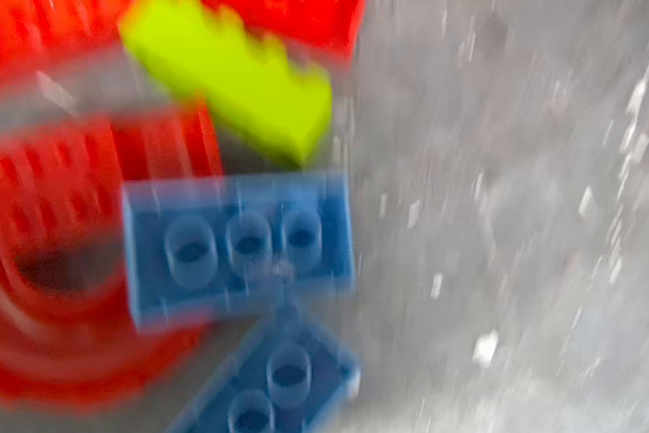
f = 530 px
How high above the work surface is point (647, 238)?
0.0 centimetres

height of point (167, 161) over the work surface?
1.5 centimetres

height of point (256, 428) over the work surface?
2.1 centimetres

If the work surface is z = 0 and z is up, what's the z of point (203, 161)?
1.5 centimetres

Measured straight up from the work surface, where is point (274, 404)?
2.1 centimetres

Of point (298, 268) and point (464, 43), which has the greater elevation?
Point (298, 268)

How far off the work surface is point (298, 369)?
2.1 centimetres

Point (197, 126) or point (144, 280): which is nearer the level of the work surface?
Point (197, 126)

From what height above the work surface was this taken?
18.9 centimetres

